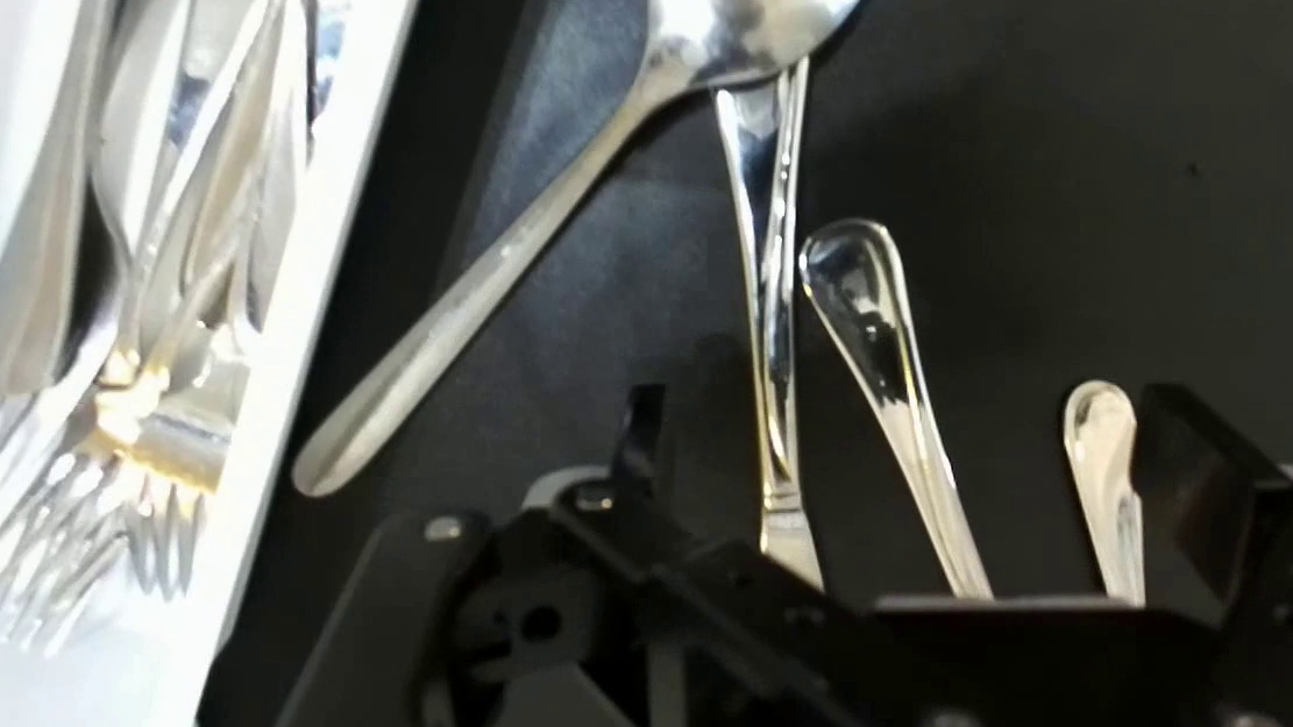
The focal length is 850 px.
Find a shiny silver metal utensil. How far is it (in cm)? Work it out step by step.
Pixel: (851, 254)
Edge pixels: (836, 222), (943, 571)
Apparent size = √((943 − 836)² + (571 − 222)²) = 365 px
Actual size ≈ 9.2 cm
Depth = focal length × actual size / apparent size = 850 × 9.2 / 365 = 21.4 cm
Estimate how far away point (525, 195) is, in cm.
20.1
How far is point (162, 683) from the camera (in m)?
0.181
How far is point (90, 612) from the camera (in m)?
0.204
